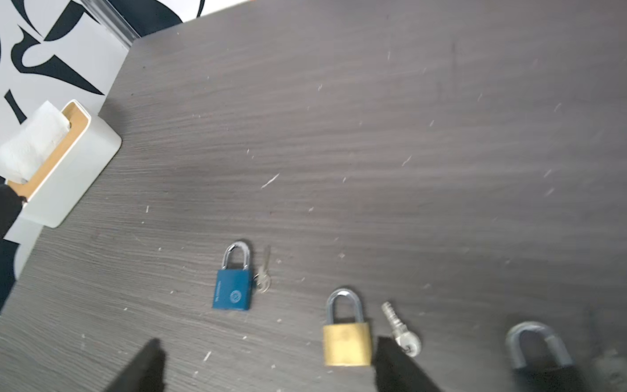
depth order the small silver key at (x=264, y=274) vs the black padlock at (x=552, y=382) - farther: small silver key
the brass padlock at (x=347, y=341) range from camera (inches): 9.3
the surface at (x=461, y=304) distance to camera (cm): 23.4
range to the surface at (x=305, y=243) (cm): 29.0
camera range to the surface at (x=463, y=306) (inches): 9.2
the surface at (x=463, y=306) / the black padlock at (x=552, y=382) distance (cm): 5.4
